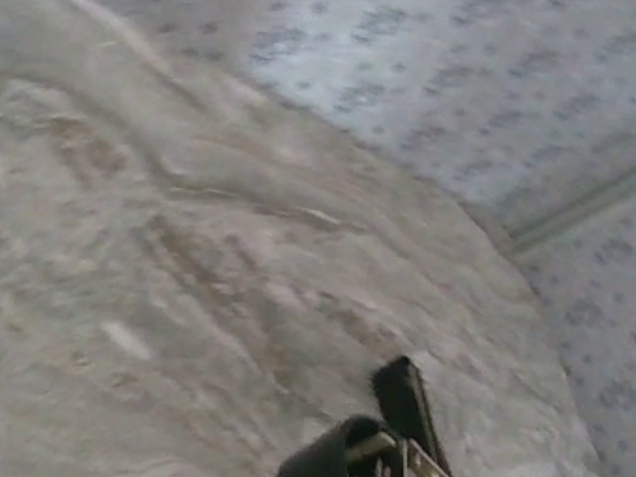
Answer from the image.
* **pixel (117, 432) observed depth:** 34.1 cm
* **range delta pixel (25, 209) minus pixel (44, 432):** 5.6 cm
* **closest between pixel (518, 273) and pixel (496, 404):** pixel (496, 404)
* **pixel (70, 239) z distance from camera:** 38.1 cm
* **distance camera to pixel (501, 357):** 76.9 cm
